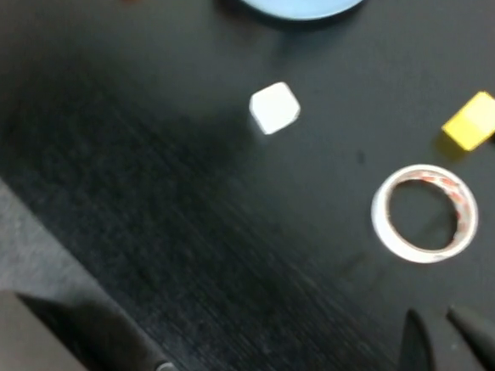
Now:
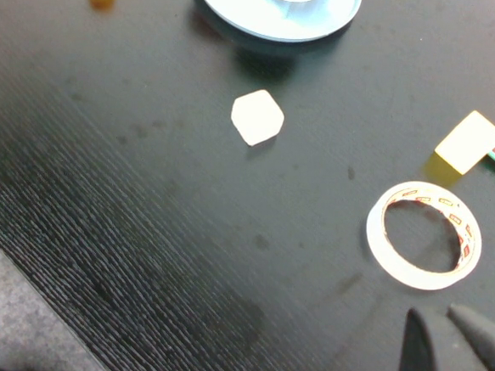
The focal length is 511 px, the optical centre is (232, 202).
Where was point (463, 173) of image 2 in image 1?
[468, 149]
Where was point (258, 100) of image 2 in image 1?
[276, 92]
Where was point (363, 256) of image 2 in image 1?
[368, 236]
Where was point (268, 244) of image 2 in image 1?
[283, 228]
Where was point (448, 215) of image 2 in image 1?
[450, 192]
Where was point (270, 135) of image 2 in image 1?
[286, 124]
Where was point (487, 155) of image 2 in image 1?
[494, 130]
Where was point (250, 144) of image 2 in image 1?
[268, 133]
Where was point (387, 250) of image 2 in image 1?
[389, 231]
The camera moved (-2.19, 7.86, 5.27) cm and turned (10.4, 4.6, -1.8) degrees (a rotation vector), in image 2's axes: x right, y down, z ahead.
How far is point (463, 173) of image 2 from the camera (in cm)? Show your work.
In image 1: (468, 149)
Lens distortion: small
Without the rotation = (468, 149) rotated by (-10.4, -4.6, 1.8) degrees = (420, 249)
Shift in y = 249 - 173 = 76 px
Pixels from centre = 249 - 202 = 47 px
Depth = (focal length · move down - pixels from centre · move ahead) / shift = (511 · 7.86 - 47 · 5.27) / 76 = (4016.46 - 247.69) / 76 = 3768.77 / 76 = 49.6 cm
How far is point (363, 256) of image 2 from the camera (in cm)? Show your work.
In image 1: (368, 236)
Lens distortion: small
Without the rotation = (368, 236) rotated by (-10.4, -4.6, 1.8) degrees = (326, 334)
Shift in y = 334 - 256 = 78 px
Pixels from centre = 334 - 202 = 132 px
Depth = (focal length · move down - pixels from centre · move ahead) / shift = (511 · 7.86 - 132 · 5.27) / 78 = (4016.46 - 695.64) / 78 = 3320.82 / 78 = 42.6 cm
